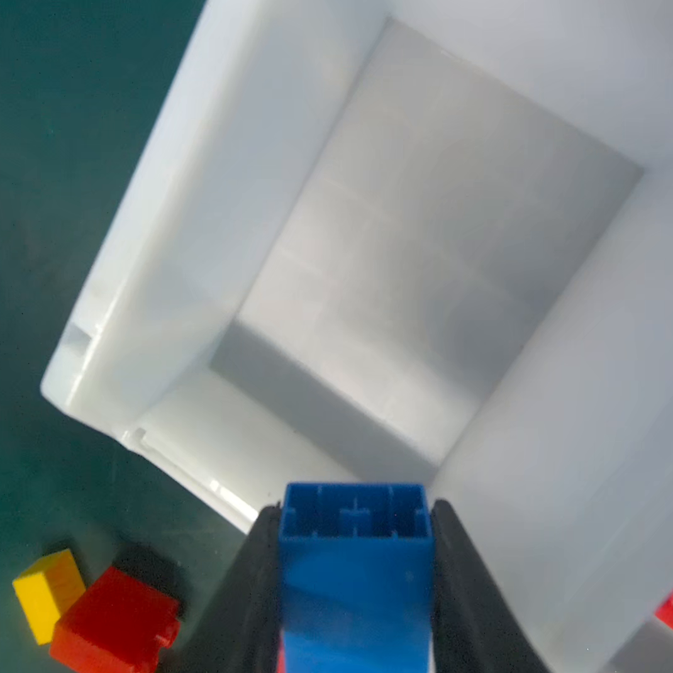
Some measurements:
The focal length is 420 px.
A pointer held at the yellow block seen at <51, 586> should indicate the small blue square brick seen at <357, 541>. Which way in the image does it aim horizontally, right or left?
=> right
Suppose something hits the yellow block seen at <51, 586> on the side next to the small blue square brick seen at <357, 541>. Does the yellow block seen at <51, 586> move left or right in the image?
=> left
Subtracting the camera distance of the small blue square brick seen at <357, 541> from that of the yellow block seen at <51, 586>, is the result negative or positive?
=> positive
